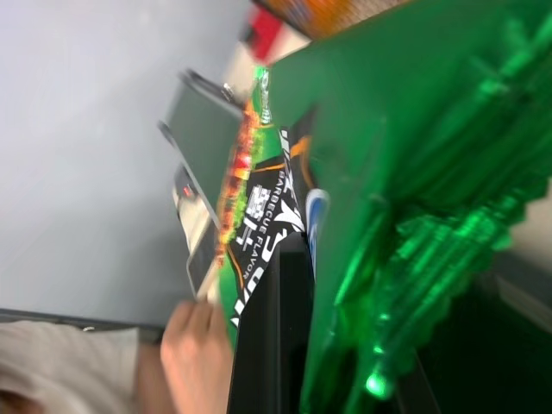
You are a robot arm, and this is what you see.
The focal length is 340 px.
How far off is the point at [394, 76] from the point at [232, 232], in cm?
10.1

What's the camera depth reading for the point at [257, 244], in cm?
12.7

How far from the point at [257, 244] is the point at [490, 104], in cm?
9.0

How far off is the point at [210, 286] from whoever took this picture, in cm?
44.2

